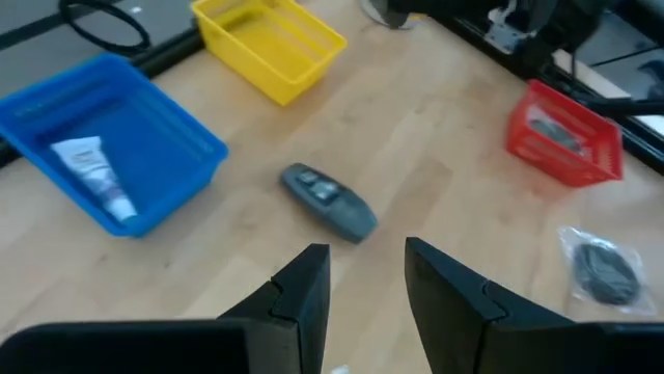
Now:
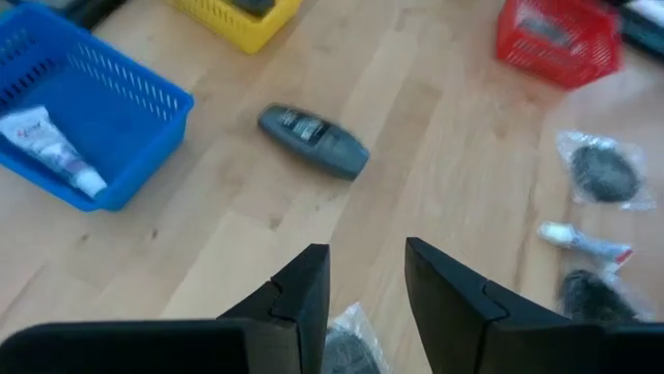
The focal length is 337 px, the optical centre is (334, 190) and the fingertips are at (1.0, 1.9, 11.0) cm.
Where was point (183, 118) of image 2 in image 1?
[214, 164]
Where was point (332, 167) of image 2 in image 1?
[340, 229]
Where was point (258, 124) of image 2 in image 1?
[280, 179]
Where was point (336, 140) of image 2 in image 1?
[348, 204]
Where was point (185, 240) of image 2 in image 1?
[193, 275]
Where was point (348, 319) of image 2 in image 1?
out of view
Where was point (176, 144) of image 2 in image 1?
[203, 186]
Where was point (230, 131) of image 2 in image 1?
[253, 181]
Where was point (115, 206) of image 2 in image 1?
[138, 233]
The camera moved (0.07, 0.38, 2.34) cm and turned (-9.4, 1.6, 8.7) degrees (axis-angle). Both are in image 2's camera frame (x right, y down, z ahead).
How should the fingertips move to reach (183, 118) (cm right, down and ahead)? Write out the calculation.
In image 1: (214, 164)
Lens distortion: small, but there's too little parallax to triangulate reliably
Depth ≈ 26.6 cm
Right of the camera ≈ -12.1 cm
Down from the camera ≈ -5.7 cm
From the fingertips = (right, down, depth) - fingertips = (-12.1, -5.7, 26.6) - (1.0, 1.9, 11.0) = (-13.1, -7.6, 15.6) cm
Would the fingertips close on that exact spot? no
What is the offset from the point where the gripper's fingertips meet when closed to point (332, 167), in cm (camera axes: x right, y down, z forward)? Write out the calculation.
In image 1: (340, 229)
Lens distortion: small
With the camera's turn undone = (340, 229) rotated by (9.4, -1.6, -8.7) degrees = (332, 173)
Parallax in y = 173 - 167 = 6 px, too small to triangulate
Depth ≈ 30.5 cm
Right of the camera = (x - centre x) * depth / focal length = (332 - 334) * 30.5 / 337 = -0.2 cm
Down from the camera = (y - centre y) * depth / focal length = (167 - 190) * 30.5 / 337 = -2.1 cm
From the fingertips = (right, down, depth) - fingertips = (-0.2, -2.1, 30.5) - (1.0, 1.9, 11.0) = (-1.2, -4.0, 19.5) cm
Would the fingertips close on that exact spot? no
